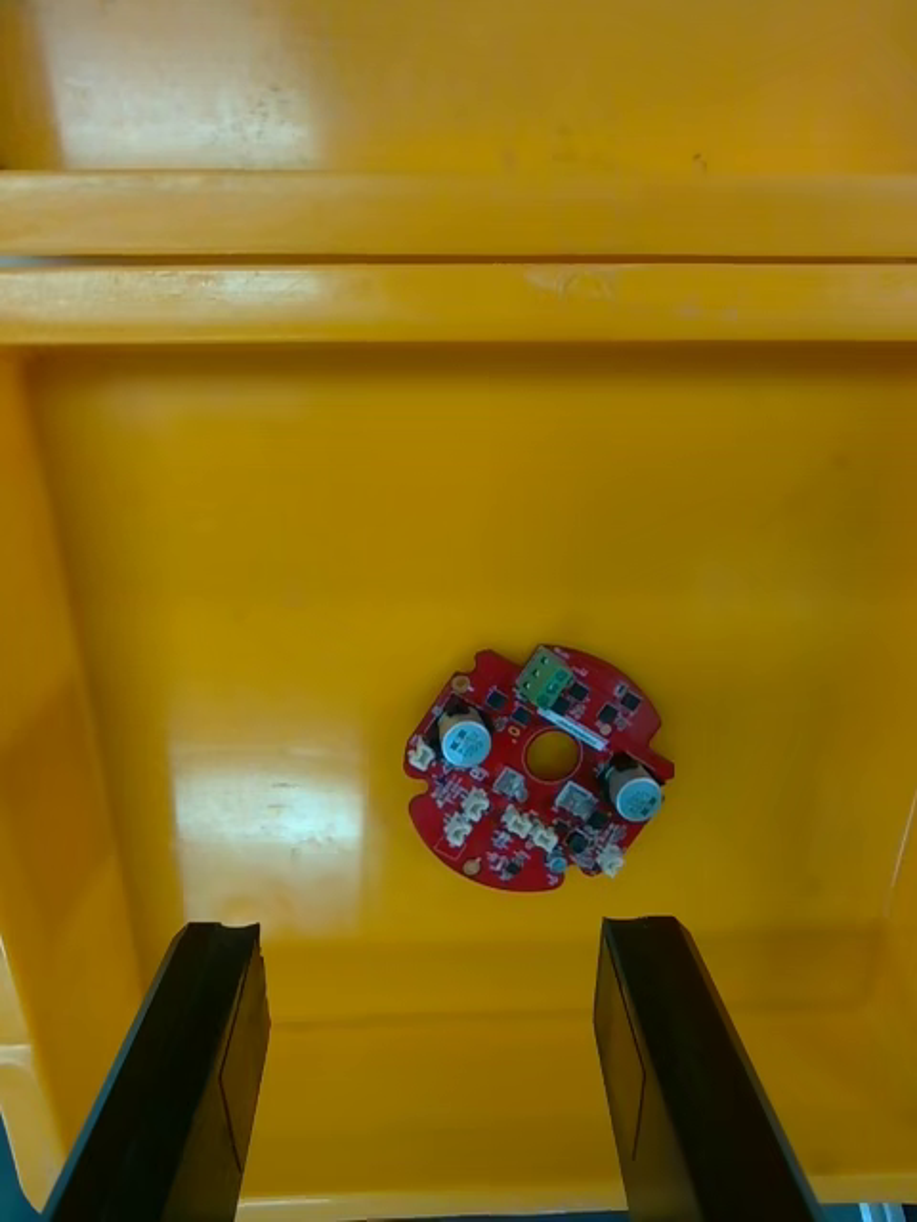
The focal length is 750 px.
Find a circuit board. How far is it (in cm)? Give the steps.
Pixel: (537, 768)
Edges: (468, 877), (602, 662)
Size in pixels = sqrt((602 - 468)**2 + (877 - 662)**2) = 253 px
Actual size ~ 9.0 cm
Distance from the camera = focal length * actual size / size in pixels = 750 * 9.0 / 253 = 26.7 cm
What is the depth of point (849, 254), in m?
0.153
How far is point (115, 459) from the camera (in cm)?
22.6
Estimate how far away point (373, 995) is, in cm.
30.6
